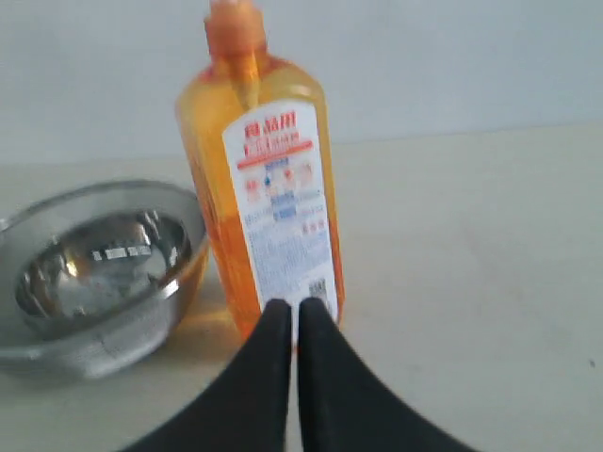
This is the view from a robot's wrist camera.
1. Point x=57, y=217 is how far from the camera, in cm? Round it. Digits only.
47
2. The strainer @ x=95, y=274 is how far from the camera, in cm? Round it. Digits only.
42
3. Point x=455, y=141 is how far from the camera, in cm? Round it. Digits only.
64
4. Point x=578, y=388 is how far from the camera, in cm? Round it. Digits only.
30
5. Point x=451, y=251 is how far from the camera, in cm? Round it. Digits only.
43
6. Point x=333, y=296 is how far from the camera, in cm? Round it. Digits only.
36
